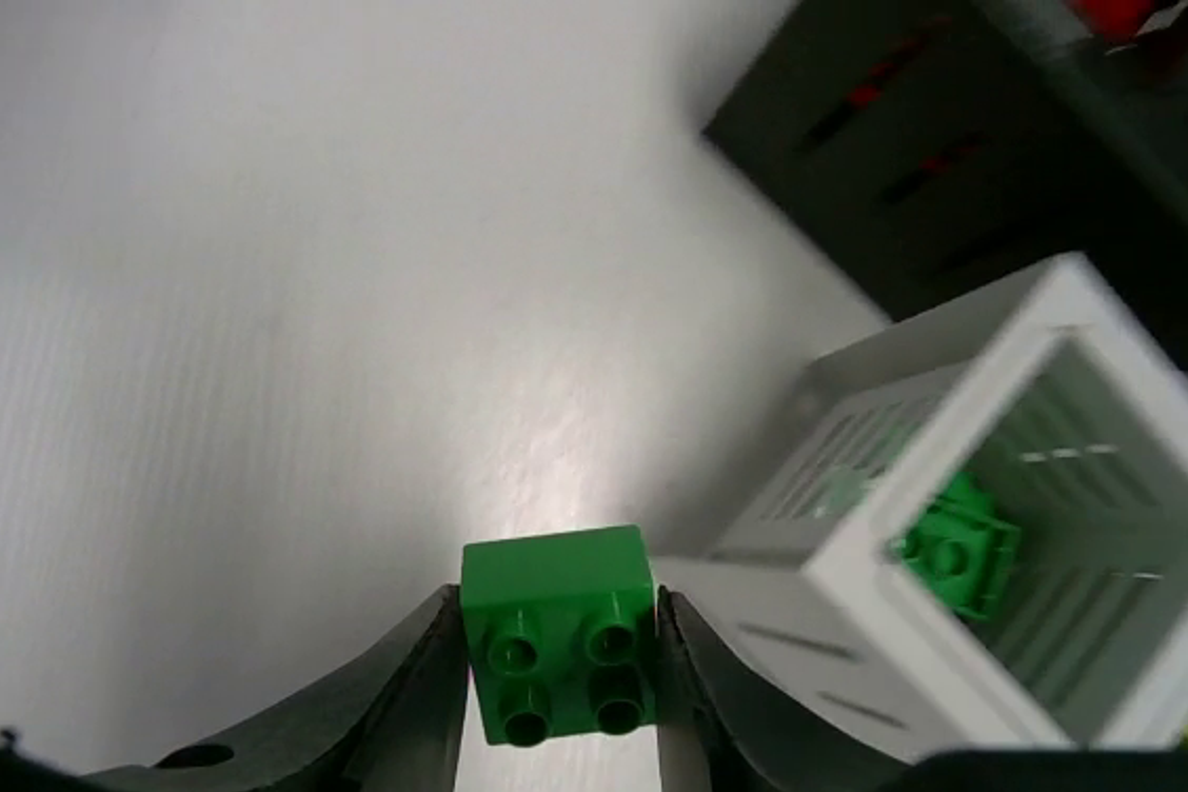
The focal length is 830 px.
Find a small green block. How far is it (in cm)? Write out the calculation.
Position in the image: (559, 609)
Edges: (551, 536), (572, 733)
Size in the image = sqrt((572 - 551)^2 + (733 - 536)^2) = 198 px
Real size ≈ 3.5 cm
Distance = focal length * real size / size in the image = 830 * 3.5 / 198 = 14.7 cm
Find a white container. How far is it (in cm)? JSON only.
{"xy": [1134, 662], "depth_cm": 20.6}
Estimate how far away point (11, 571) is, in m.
0.260
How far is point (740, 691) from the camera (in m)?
0.098
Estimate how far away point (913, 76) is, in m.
0.228
